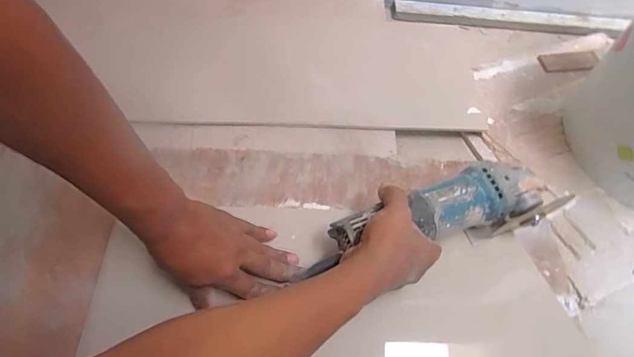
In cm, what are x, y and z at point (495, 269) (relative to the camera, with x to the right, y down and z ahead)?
(100.3, 50.8, 236.5)

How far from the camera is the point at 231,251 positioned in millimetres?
418

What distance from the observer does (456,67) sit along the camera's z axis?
2.273ft

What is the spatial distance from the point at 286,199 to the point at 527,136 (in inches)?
14.87

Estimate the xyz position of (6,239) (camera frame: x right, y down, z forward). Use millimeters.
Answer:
(-365, 71, 511)

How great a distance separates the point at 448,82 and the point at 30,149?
574 mm

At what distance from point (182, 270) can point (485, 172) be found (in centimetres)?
32.9

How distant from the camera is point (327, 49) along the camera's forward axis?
2.275 feet

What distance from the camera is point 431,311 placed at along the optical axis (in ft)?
8.023

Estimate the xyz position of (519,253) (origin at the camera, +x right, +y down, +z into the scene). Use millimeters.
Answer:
(1105, 406, 2295)

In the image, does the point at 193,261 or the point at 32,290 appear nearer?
the point at 193,261

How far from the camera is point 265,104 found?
629mm

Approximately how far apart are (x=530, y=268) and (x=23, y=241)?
2.340m

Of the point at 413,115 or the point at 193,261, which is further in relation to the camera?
the point at 413,115

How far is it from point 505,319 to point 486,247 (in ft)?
1.285

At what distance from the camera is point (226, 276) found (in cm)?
41.7

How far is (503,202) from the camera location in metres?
0.448

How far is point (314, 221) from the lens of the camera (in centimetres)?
52.2

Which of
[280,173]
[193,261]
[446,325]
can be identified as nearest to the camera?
[193,261]

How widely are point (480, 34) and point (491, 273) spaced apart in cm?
192.6

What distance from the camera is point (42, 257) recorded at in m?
0.501

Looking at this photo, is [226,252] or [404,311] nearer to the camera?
[226,252]

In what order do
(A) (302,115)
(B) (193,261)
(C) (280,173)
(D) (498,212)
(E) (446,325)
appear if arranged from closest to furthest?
(B) (193,261), (D) (498,212), (C) (280,173), (A) (302,115), (E) (446,325)
